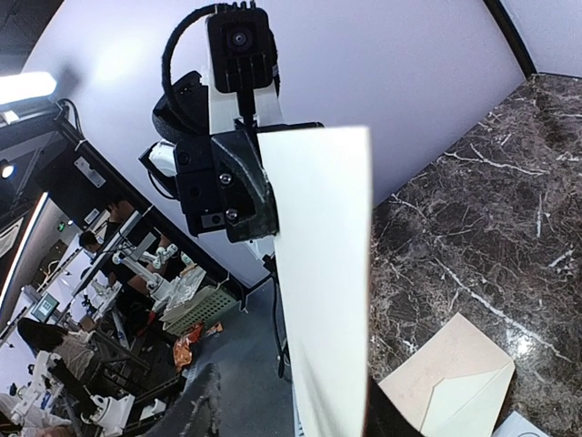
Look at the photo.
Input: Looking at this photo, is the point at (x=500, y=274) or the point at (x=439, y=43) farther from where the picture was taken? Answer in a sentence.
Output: The point at (x=439, y=43) is further.
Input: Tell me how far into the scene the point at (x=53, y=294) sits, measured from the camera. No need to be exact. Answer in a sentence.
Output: It's about 282 cm away.
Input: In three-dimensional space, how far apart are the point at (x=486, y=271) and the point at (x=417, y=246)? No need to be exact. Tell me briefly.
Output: Estimated: 16 cm.
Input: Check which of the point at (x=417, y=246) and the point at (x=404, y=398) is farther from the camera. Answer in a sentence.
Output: That would be the point at (x=417, y=246).
